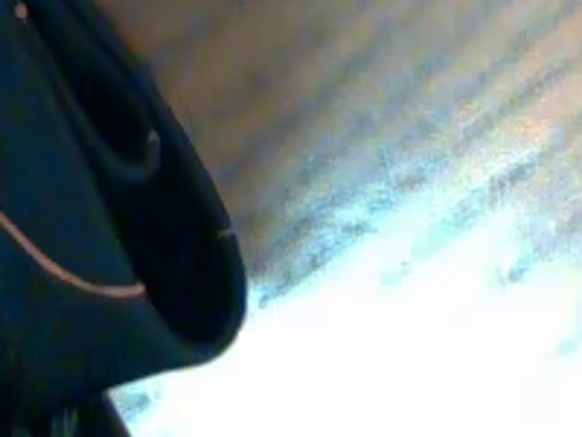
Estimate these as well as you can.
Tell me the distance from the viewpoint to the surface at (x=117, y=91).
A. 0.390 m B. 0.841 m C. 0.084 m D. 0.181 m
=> C
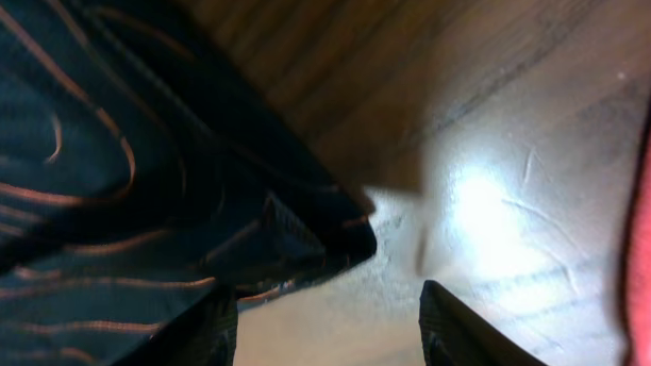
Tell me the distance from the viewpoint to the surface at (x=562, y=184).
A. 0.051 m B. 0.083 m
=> B
